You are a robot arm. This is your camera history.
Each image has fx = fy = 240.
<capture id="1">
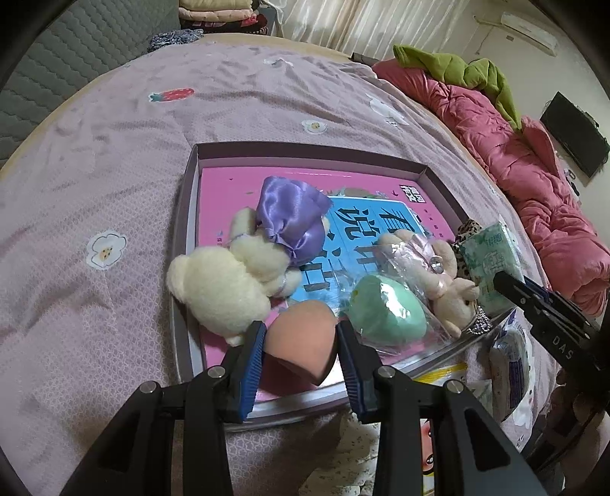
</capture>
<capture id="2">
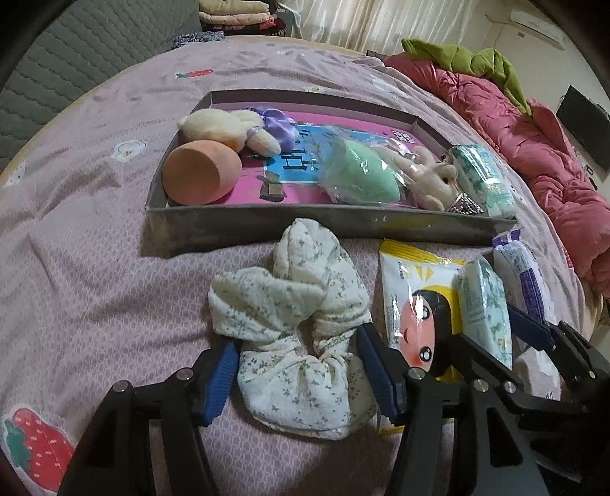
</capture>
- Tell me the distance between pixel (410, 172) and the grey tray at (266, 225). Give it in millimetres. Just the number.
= 120
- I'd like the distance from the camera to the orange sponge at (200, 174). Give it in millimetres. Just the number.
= 111
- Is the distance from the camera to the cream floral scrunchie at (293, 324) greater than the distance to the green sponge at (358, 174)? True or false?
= False.
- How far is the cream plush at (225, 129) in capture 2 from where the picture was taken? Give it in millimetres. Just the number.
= 127
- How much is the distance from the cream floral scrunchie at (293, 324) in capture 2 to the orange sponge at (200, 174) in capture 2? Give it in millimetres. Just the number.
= 91
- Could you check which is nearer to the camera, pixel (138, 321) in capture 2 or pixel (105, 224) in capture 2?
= pixel (138, 321) in capture 2
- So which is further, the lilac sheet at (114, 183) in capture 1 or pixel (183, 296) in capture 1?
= lilac sheet at (114, 183) in capture 1
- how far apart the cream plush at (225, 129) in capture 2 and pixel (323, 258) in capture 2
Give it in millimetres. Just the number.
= 106
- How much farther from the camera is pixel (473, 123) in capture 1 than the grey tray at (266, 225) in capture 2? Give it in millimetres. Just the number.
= 438
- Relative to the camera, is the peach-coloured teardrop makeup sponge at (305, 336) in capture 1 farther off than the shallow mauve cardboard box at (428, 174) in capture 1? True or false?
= False.
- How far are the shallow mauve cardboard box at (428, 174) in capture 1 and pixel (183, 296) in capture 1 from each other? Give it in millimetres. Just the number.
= 326
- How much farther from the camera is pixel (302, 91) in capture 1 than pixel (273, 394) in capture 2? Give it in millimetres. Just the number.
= 260
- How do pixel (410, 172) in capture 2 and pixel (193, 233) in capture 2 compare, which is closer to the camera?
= pixel (193, 233) in capture 2
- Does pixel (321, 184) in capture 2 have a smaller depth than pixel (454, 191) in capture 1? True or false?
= True.
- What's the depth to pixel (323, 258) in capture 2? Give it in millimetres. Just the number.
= 103
